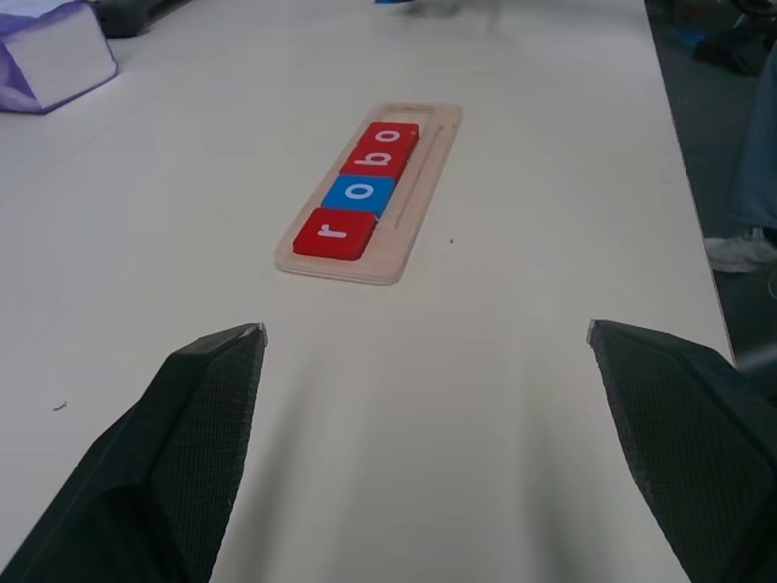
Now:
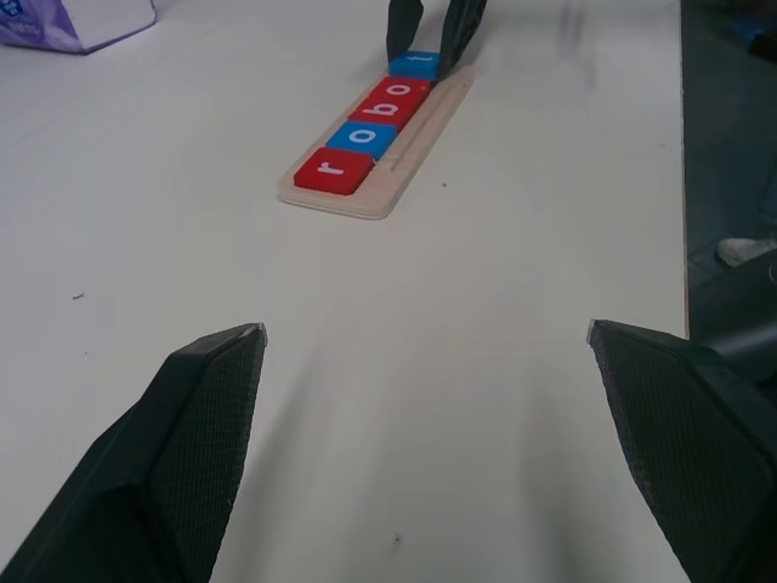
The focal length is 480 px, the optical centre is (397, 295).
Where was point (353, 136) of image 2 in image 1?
[350, 192]
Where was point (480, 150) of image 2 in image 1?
[482, 196]
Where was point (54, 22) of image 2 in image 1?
[7, 83]
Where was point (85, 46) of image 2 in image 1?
[43, 106]
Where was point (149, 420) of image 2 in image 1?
on the gripper
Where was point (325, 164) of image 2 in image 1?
[326, 227]
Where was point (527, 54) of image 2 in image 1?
[510, 87]
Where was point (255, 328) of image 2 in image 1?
on the gripper
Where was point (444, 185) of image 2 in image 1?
[453, 238]
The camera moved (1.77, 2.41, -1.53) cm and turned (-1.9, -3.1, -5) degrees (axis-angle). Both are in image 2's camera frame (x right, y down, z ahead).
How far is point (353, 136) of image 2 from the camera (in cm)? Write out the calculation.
Same point in image 1: (350, 192)
Lens distortion: small
With the camera's turn undone = (350, 192) rotated by (1.9, 3.1, 5) degrees = (386, 173)
Parallax in y = 173 - 136 = 37 px
Pixels from centre = 173 - 295 = -122 px
Depth = (focal length * move down - pixels from centre * move ahead) / parallax = (480 * 2.41 - (-122) * (-1.53)) / 37 = (1156.8 - 186.66) / 37 = 970.14 / 37 = 26.2 cm
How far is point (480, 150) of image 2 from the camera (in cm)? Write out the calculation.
Same point in image 1: (482, 196)
Lens distortion: small
With the camera's turn undone = (482, 196) rotated by (1.9, 3.1, 5) degrees = (519, 187)
Parallax in x = 519 - 480 = 39 px
Pixels from centre = 519 - 397 = 122 px
Depth = (focal length * move right - pixels from centre * move ahead) / parallax = (480 * 1.77 - 122 * (-1.53)) / 39 = (849.6 - (-186.66)) / 39 = 1036.26 / 39 = 26.6 cm
